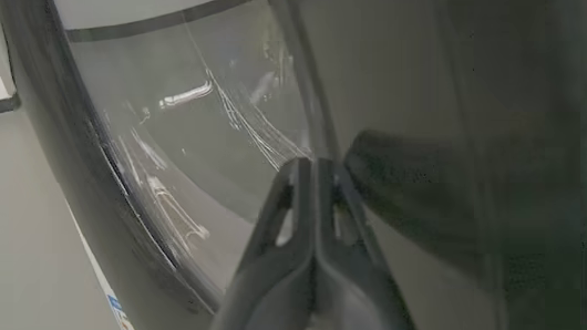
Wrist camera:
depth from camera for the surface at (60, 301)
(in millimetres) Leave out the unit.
791

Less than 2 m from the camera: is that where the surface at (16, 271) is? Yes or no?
Yes.

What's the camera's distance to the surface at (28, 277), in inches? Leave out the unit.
33.4

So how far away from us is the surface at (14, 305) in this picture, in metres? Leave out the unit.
0.798

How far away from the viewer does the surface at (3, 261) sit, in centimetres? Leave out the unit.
88.3

